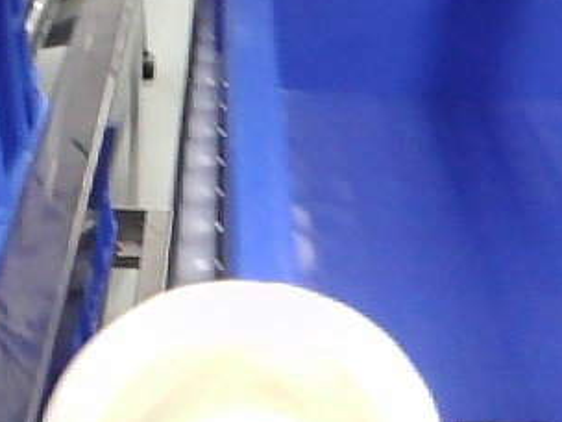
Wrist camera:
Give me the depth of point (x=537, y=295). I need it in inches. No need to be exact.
19
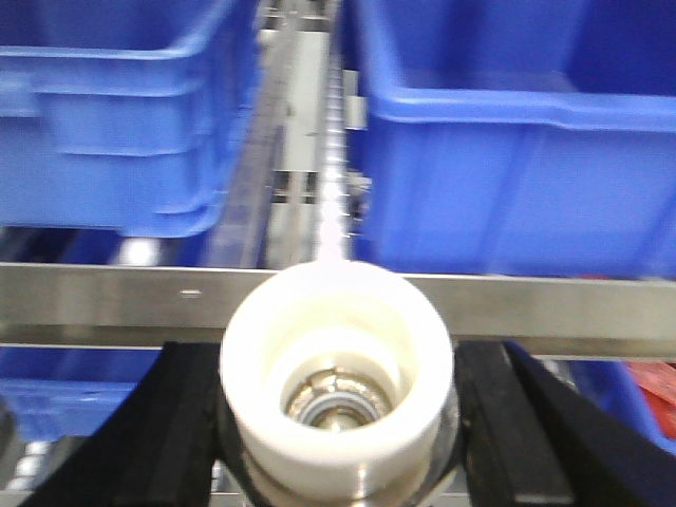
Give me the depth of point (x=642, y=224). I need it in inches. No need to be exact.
17
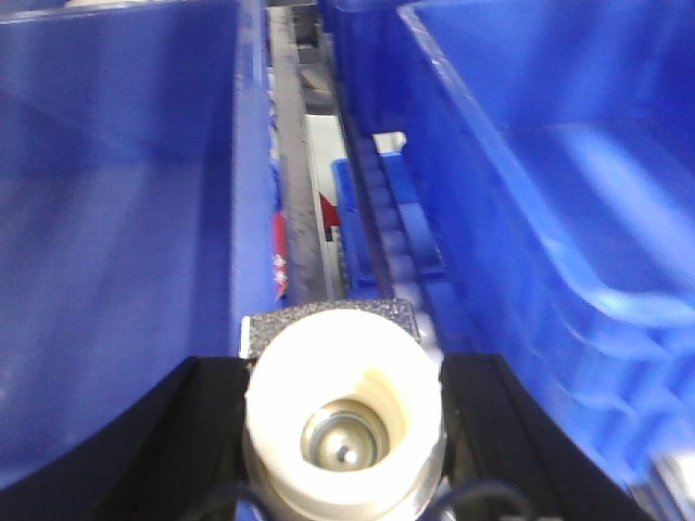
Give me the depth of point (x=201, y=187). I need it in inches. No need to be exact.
21
